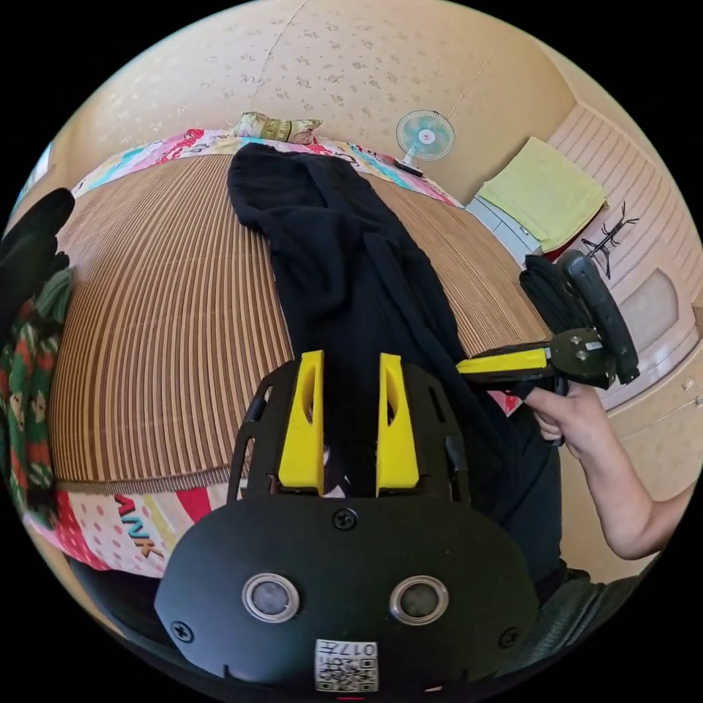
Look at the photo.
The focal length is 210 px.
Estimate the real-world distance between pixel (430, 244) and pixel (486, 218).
195.6 centimetres
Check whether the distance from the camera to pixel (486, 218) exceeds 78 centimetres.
Yes
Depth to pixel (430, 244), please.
45.5 centimetres
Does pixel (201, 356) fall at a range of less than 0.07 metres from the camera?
No
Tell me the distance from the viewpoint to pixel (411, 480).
6.2 centimetres
